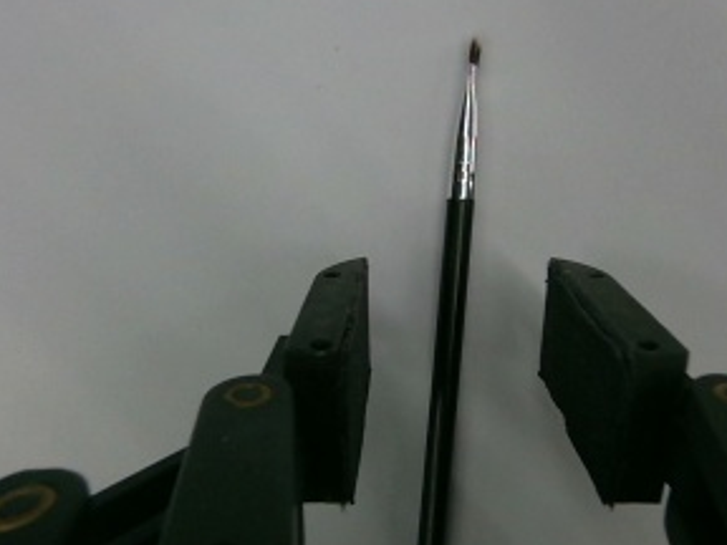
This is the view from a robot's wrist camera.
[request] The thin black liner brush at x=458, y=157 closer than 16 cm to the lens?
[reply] Yep.
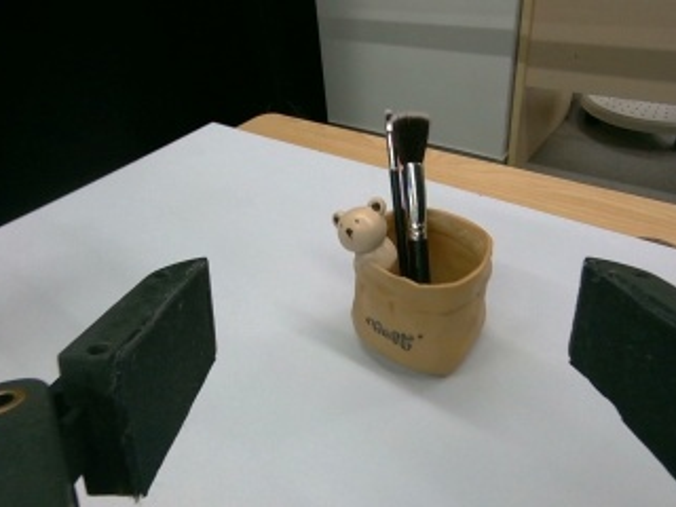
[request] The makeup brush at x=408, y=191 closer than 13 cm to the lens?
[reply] Nope.
